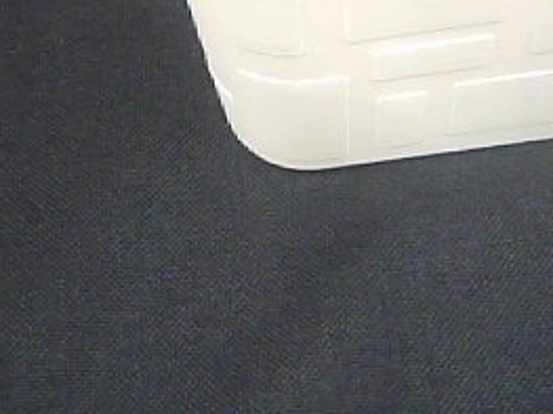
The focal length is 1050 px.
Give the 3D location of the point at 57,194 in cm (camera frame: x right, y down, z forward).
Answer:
(-7.9, -0.5, 38.2)

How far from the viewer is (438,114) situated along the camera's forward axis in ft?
1.14

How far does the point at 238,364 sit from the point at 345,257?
0.171 ft

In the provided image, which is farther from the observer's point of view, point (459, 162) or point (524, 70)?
point (459, 162)

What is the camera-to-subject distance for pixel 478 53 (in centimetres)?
31.5

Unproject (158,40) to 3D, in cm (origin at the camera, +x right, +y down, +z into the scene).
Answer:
(-4.7, -6.6, 41.5)

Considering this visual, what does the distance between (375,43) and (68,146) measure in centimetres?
14.2

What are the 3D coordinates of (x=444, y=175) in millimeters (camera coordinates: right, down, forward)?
(60, -11, 377)

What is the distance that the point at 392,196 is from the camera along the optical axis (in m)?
0.37

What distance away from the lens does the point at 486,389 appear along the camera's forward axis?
1.112ft

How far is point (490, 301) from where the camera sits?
1.159 feet

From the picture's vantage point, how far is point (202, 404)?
0.34 meters

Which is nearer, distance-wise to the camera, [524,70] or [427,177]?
[524,70]

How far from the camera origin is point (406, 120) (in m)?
0.35

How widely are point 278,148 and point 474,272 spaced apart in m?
0.08

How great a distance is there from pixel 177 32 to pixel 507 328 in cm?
17.3

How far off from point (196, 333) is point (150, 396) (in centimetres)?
2.5

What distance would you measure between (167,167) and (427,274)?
102 mm

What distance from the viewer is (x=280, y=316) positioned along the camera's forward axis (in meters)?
0.35

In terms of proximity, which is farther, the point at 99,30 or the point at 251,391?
the point at 99,30

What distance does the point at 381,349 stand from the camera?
347mm
